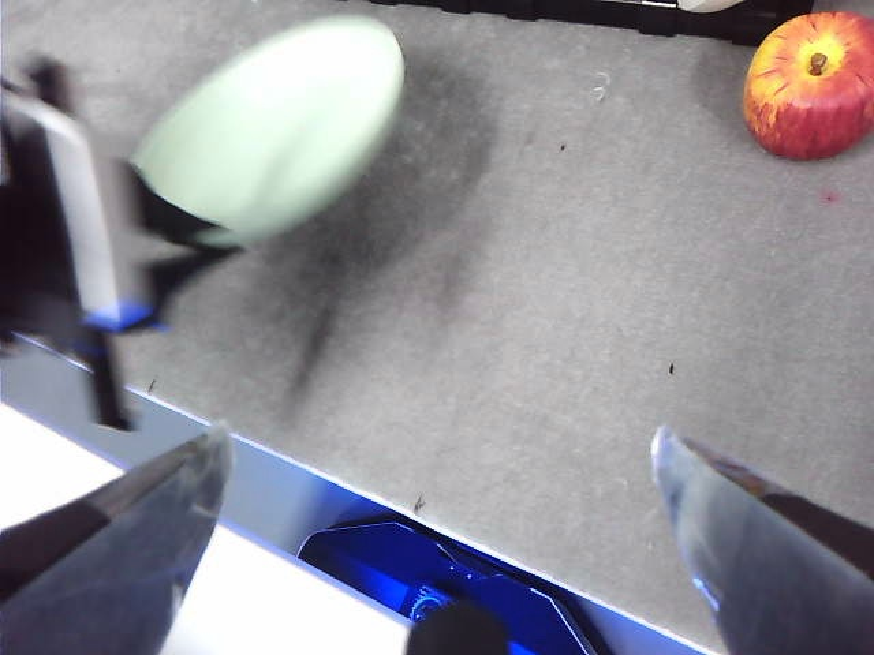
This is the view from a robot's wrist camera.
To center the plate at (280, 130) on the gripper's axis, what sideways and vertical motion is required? Left by 12.1 centimetres / up by 4.2 centimetres.
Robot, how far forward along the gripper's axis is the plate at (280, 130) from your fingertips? 35.5 centimetres.
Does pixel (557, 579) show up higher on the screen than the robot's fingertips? No.
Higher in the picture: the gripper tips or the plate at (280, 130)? The plate at (280, 130).
